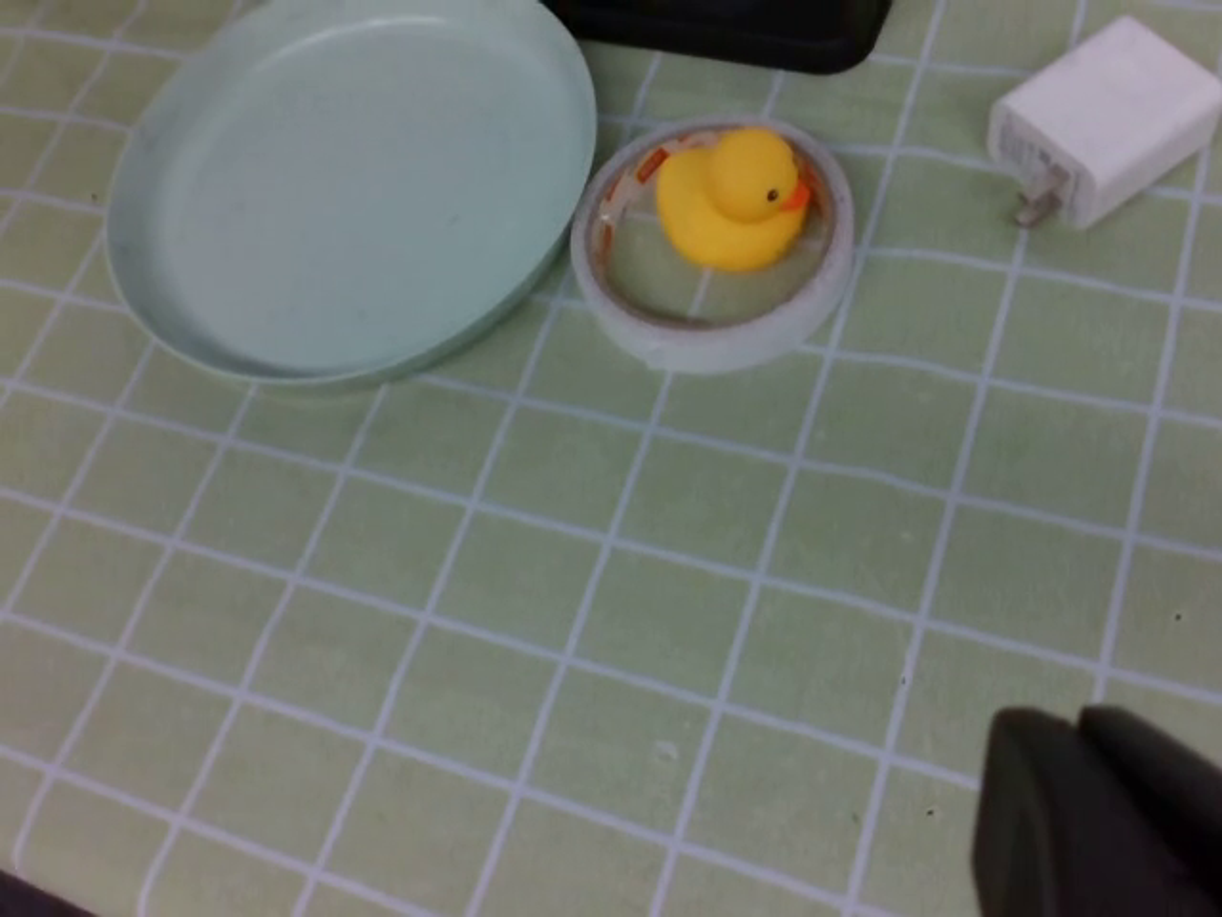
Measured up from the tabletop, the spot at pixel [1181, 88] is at 2.5 centimetres.
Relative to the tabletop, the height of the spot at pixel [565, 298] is 0.0 centimetres.
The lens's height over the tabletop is 30.4 centimetres.
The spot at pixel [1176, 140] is 1.8 centimetres above the tabletop.
